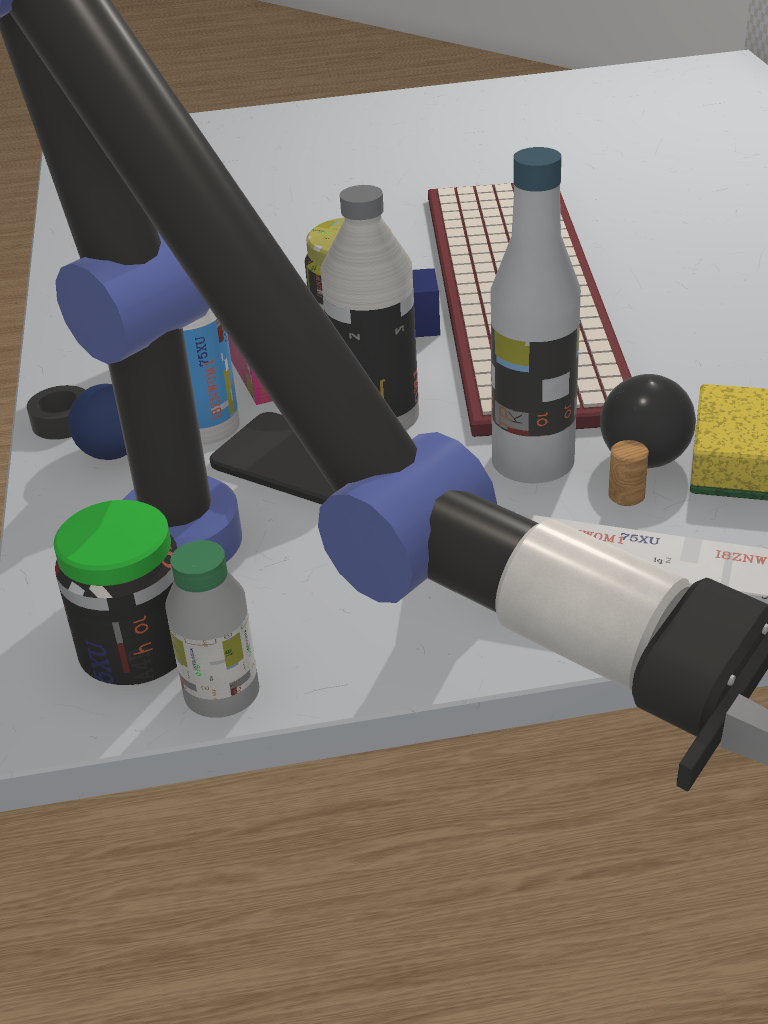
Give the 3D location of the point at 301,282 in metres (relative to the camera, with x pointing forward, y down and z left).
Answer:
(0.679, -0.118, 0.042)

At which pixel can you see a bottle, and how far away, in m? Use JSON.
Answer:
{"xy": [210, 632], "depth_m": 0.736}

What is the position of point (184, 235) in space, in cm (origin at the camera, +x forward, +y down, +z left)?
(67.1, -14.0, 10.1)

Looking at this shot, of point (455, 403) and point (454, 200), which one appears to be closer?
point (455, 403)

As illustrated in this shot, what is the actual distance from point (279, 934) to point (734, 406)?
0.84 meters

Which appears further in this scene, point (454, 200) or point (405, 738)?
point (454, 200)

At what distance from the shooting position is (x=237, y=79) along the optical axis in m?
3.77

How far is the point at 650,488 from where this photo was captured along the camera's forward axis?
0.93 meters

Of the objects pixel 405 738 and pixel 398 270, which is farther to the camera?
pixel 398 270

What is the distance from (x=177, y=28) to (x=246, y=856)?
3298mm

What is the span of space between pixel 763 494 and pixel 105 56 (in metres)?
0.52

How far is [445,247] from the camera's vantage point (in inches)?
48.18

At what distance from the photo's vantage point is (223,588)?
2.411 ft

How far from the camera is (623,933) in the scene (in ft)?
4.76

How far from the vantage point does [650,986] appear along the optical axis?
55.02 inches

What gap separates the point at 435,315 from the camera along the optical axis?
1.11m

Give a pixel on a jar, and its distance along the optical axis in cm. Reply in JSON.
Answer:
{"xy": [117, 590], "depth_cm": 75.3}

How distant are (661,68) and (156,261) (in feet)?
3.43

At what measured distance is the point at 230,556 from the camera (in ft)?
2.91
